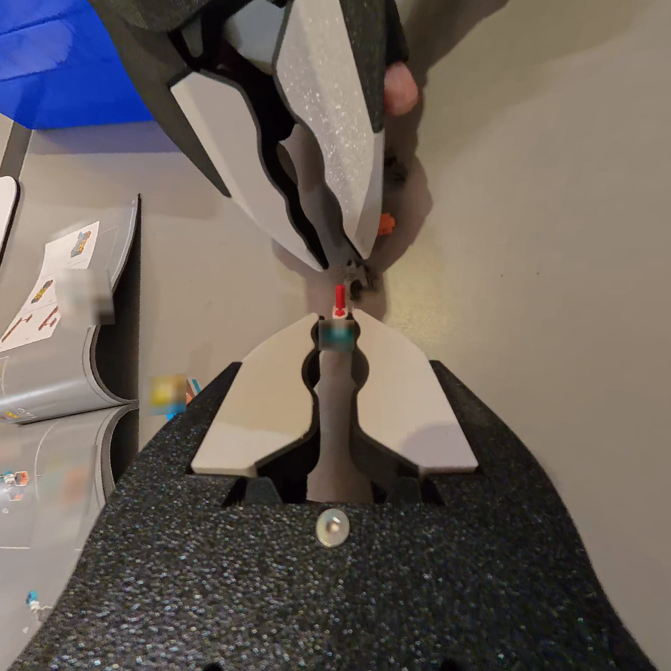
| pixel (164, 4) range from camera | 3.4 inches |
| real distance pixel (494, 602) to pixel (555, 479) | 4.2 inches |
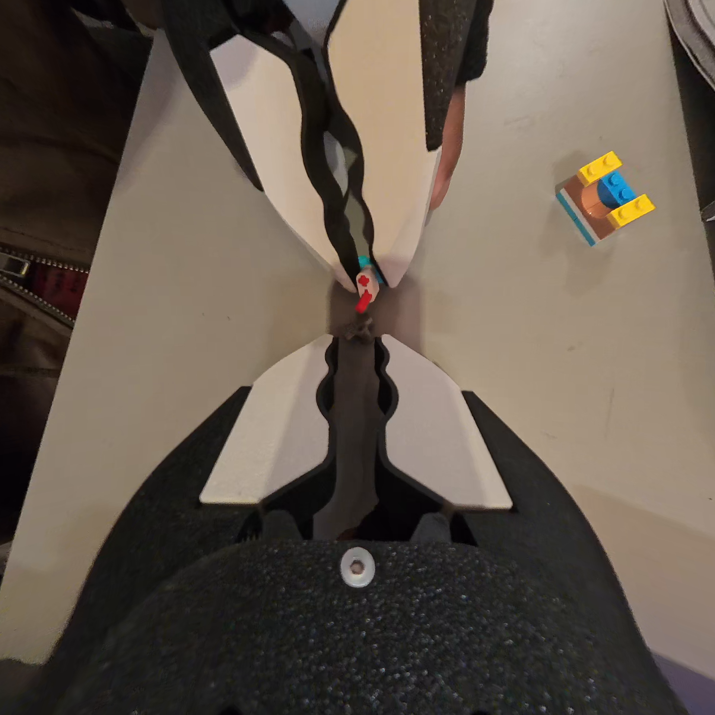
| pixel (685, 590) range from camera | 5.3 inches |
| real distance pixel (685, 590) to pixel (178, 78) | 14.9 inches |
